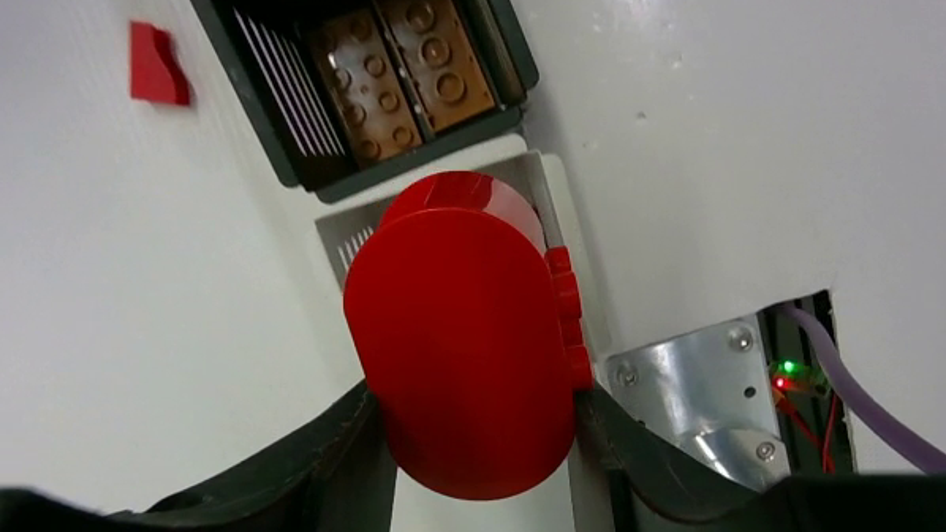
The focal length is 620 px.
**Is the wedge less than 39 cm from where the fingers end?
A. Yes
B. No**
A.

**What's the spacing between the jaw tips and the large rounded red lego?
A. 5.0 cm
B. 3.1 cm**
B.

